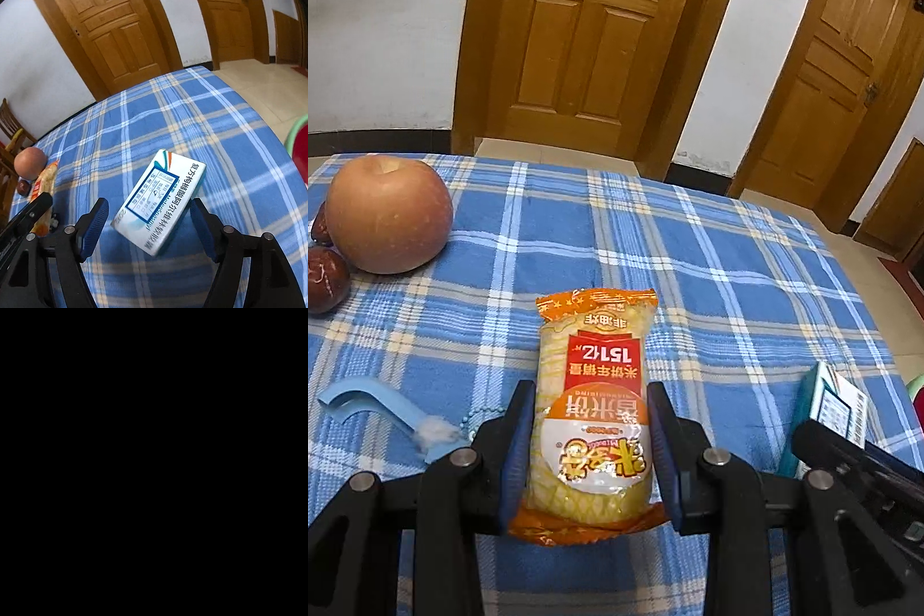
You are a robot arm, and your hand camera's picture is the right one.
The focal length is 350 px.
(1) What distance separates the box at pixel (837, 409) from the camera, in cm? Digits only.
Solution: 17.1
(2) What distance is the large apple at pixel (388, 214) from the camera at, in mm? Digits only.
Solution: 141
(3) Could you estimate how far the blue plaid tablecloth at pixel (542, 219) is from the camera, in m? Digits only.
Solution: 0.240
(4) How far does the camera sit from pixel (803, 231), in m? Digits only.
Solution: 0.354
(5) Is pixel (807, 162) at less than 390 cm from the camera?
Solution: Yes.
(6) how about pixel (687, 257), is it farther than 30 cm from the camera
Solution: No.
